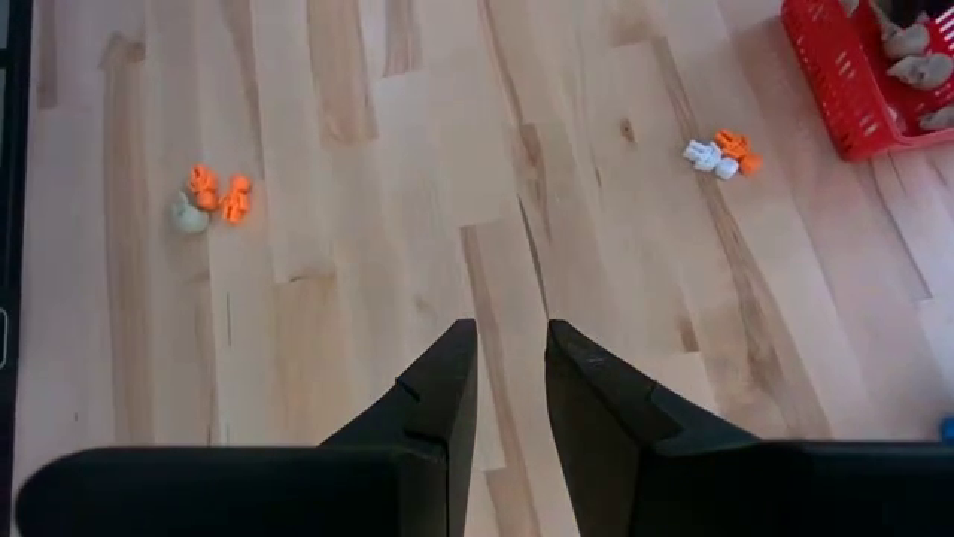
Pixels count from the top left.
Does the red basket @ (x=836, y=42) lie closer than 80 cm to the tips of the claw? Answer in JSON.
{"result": true}
